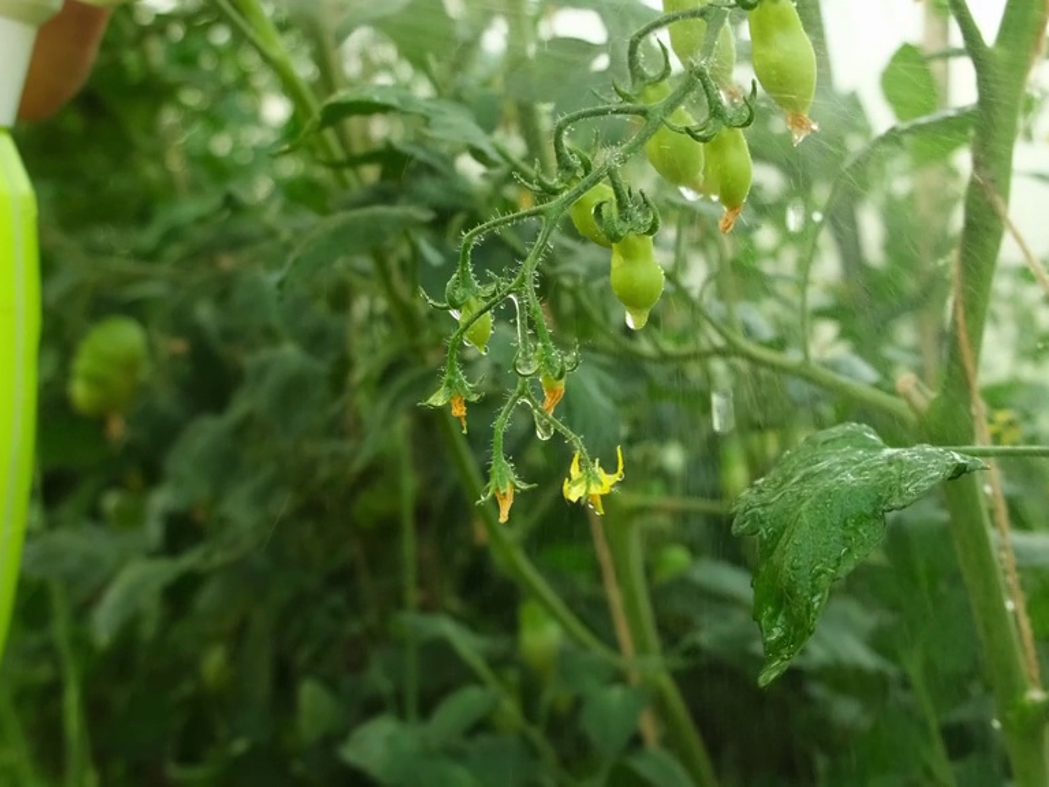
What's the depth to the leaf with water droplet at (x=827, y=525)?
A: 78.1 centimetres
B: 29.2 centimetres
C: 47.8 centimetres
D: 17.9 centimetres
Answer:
C
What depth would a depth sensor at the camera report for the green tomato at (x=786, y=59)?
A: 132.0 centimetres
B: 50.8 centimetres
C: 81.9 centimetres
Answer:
B
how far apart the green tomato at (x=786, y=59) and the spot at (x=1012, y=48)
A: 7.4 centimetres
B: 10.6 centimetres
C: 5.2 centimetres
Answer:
B
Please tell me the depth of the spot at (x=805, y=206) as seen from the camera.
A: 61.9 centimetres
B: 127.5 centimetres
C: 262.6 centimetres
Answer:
A
